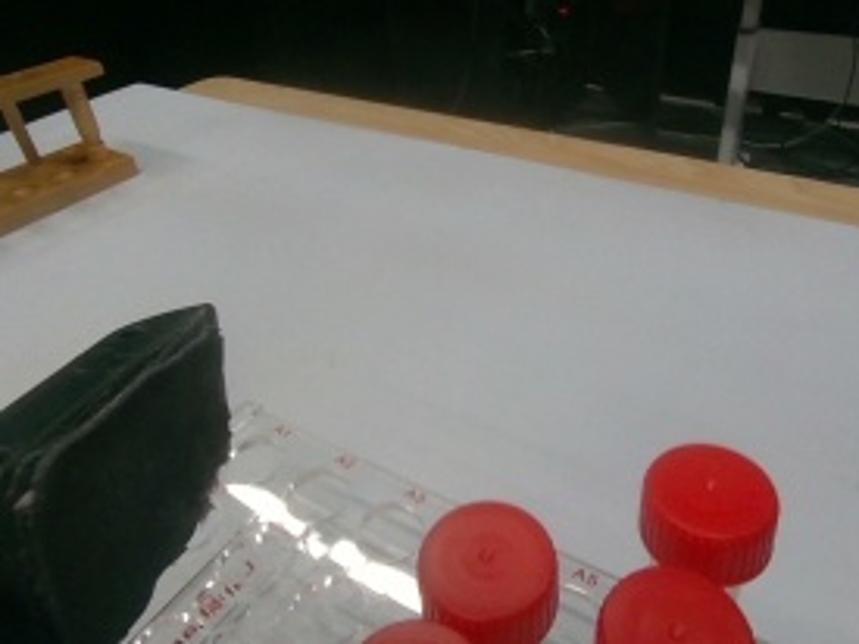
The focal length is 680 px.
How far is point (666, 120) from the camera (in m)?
2.159
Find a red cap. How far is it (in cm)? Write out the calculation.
Pixel: (488, 586)
Opposite edges: (420, 581), (557, 581)
Size in pixels = 557 - 420 = 137 px
True size: about 2.0 cm
Depth = focal length * true size / size in pixels = 680 * 2.0 / 137 = 9.9 cm
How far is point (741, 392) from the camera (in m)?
0.303
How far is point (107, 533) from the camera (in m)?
0.066
